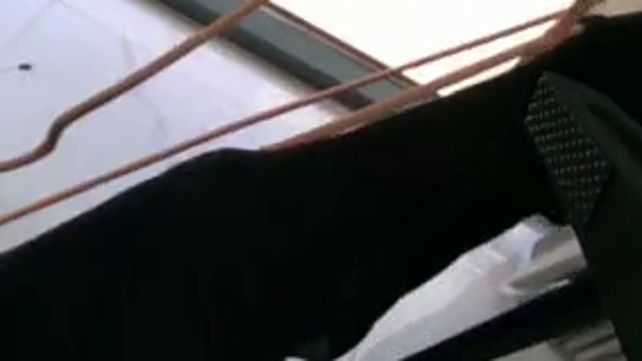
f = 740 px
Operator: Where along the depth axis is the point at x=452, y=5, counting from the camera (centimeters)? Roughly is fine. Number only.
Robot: 133
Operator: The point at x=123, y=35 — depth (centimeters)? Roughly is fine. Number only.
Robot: 131
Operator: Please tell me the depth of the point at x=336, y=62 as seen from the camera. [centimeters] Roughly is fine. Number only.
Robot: 140
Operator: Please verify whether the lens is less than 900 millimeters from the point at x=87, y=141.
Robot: No
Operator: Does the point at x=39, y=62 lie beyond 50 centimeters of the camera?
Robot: Yes
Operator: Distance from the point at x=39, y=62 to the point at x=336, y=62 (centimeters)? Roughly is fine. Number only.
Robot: 55
